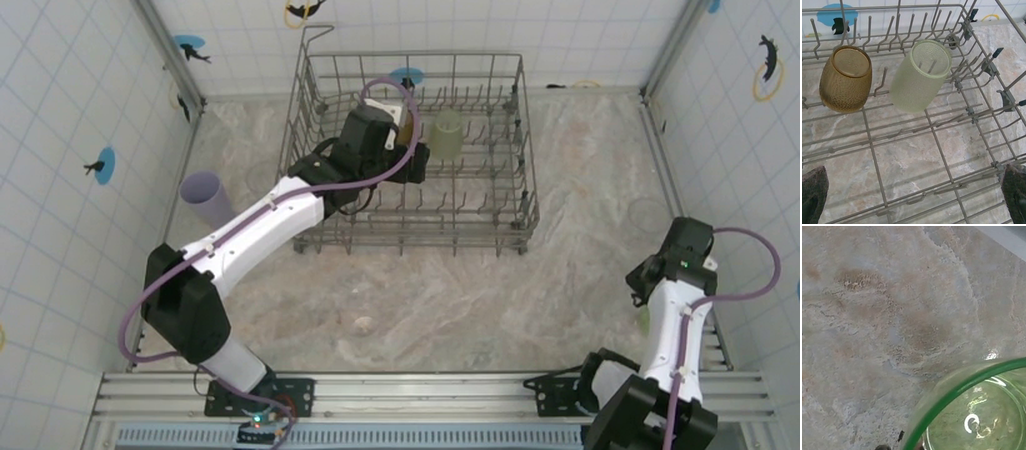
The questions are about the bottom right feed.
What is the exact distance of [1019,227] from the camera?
186mm

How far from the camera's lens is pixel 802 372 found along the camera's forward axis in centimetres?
16.7

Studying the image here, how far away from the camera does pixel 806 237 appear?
170 mm

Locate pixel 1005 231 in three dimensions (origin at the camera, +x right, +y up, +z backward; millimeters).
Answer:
(52, 62, -184)

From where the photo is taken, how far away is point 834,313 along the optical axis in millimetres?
169

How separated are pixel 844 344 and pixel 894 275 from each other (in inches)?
1.84

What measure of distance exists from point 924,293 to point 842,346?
2.11 inches

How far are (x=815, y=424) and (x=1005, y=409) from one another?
10.2 cm

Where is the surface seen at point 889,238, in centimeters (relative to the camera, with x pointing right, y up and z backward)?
(-1.4, 5.5, -17.1)

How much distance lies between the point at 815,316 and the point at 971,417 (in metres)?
0.100

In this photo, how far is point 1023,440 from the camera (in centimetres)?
15.8

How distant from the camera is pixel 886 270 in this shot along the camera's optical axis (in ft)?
0.559

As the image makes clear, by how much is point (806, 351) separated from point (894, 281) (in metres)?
0.062

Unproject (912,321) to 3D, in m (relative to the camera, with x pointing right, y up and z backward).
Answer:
(-0.001, 0.009, -0.170)

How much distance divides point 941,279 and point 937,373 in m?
0.052

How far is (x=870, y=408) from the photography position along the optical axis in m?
0.167

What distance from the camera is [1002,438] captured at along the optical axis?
0.159 meters

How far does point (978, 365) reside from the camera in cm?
17.0
